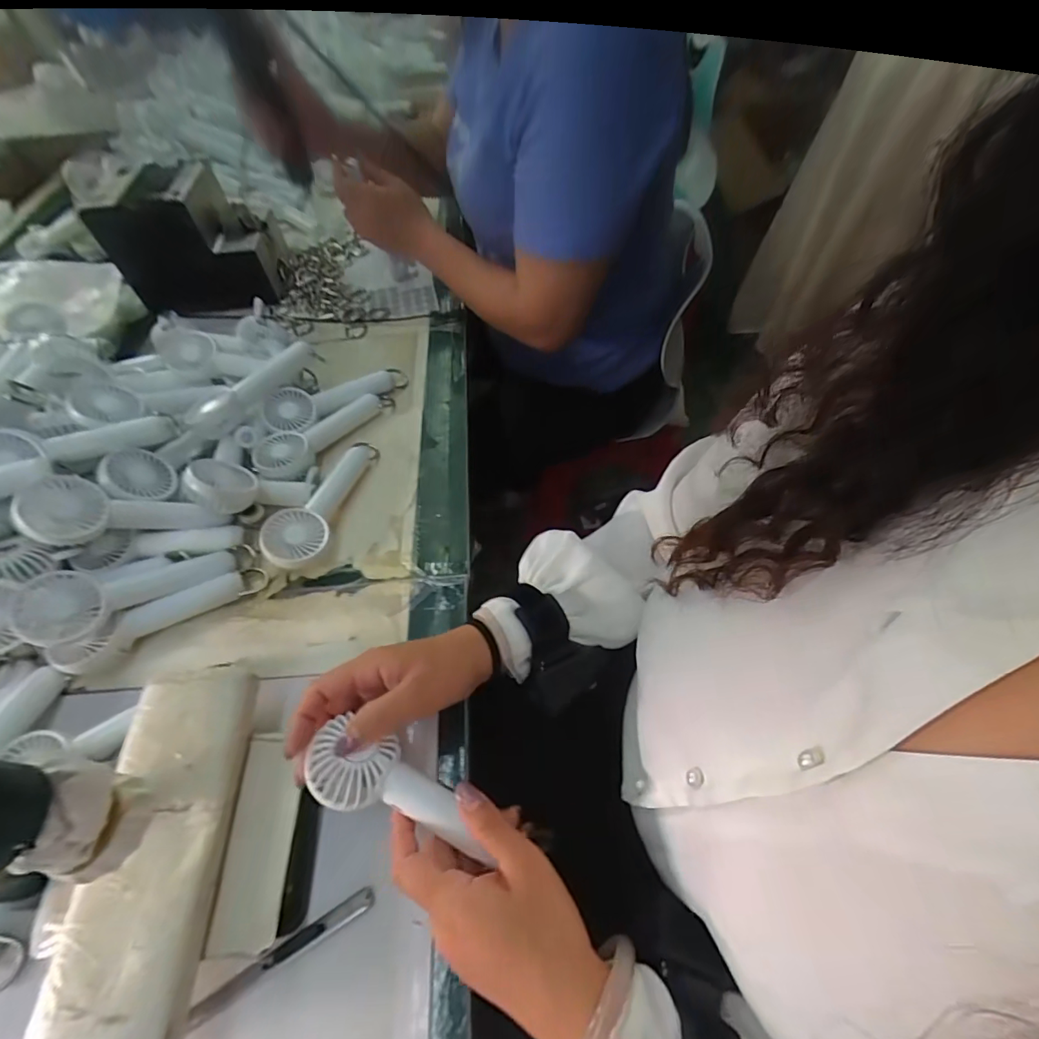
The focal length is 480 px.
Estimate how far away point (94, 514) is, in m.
0.414
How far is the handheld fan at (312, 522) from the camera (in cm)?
47.7
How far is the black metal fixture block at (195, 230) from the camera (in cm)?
65.2
